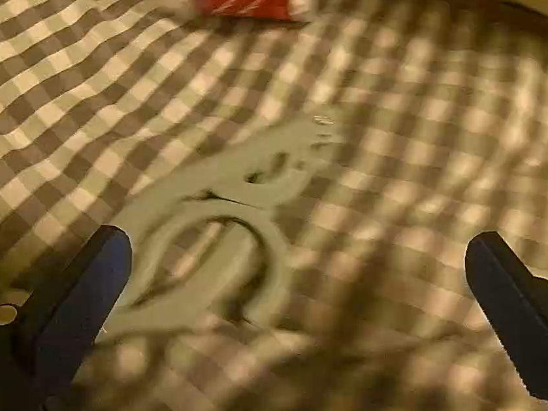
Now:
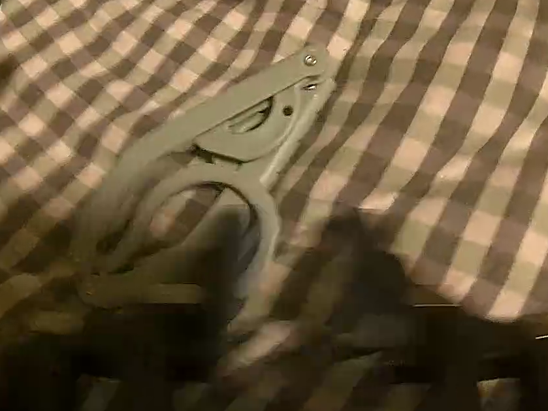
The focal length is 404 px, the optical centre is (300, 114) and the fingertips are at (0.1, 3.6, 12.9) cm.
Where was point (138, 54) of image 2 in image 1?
[129, 81]
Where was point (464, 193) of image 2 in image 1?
[439, 224]
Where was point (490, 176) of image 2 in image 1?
[460, 210]
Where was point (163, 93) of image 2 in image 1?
[156, 122]
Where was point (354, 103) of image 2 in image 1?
[341, 144]
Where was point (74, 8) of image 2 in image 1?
[66, 25]
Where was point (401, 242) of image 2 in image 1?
[390, 264]
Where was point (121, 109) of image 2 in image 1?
[112, 134]
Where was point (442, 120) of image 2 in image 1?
[421, 163]
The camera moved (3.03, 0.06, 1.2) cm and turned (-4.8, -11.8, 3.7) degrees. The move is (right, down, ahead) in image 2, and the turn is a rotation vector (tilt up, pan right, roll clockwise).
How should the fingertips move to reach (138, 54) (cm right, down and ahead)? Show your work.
Match in image 1: (129, 81)
Lens distortion: large, but it mostly cancels out here
Corrected for the turn = (129, 81) rotated by (4.8, 11.8, -3.7) degrees = (217, 58)
Parallax in x = 217 − 138 = 79 px
Pixels from centre = 217 − 300 = -83 px
Depth = (focal length × move right − pixels from centre × move ahead) ÷ parallax = (404 × 3.03 − (-83) × 1.2) ÷ 79 = (1224.12 − (-99.6)) ÷ 79 = 1323.72 ÷ 79 = 16.8 cm
Right of the camera ≈ -7.1 cm
Down from the camera ≈ -2.6 cm
From the fingertips = (right, down, depth) − fingertips = (-7.1, -2.6, 16.8) − (0.1, 3.6, 12.9) = (-7.2, -6.2, 3.9) cm
If I closed now, would that point be between the fingertips? no
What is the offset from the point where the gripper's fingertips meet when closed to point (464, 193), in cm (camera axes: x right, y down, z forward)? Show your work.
Match in image 1: (439, 224)
Lens distortion: large, but it mostly cancels out here
Corrected for the turn = (439, 224) rotated by (4.8, 11.8, -3.7) degrees = (543, 185)
Parallax in x = 543 − 464 = 79 px
Pixels from centre = 543 − 300 = 243 px
Depth = (focal length × move right − pixels from centre × move ahead) ÷ parallax = (404 × 3.03 − 243 × 1.2) ÷ 79 = (1224.12 − 291.6) ÷ 79 = 932.52 ÷ 79 = 11.8 cm
Right of the camera ≈ 5.1 cm
Down from the camera ≈ 2.5 cm
From the fingertips = (right, down, depth) − fingertips = (5.1, 2.5, 11.8) − (0.1, 3.6, 12.9) = (5.0, -1.1, -1.1) cm
If I closed now, would that point be between the fingertips? maybe
